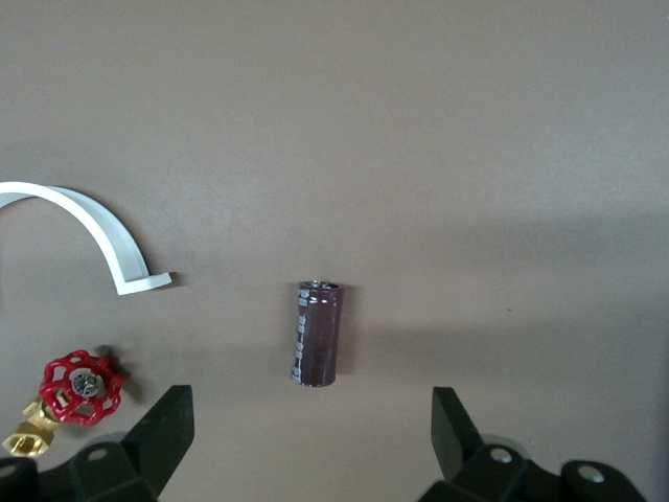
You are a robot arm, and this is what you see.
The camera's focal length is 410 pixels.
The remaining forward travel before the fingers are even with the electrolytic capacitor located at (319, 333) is 3.2 inches.
